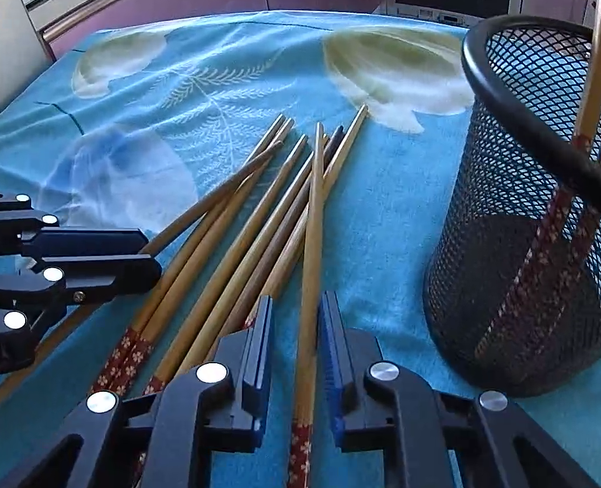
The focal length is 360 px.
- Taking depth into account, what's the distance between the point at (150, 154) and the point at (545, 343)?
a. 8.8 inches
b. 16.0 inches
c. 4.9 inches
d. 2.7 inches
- a
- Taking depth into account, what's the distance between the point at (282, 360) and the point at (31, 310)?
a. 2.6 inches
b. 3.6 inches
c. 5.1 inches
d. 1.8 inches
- b
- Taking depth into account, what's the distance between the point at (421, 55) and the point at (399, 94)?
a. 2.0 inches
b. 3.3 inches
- a
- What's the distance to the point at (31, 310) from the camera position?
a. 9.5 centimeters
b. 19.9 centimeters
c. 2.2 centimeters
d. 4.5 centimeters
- a
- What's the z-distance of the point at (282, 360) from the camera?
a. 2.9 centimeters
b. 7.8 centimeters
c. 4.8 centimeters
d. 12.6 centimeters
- d
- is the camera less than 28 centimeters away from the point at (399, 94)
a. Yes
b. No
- a
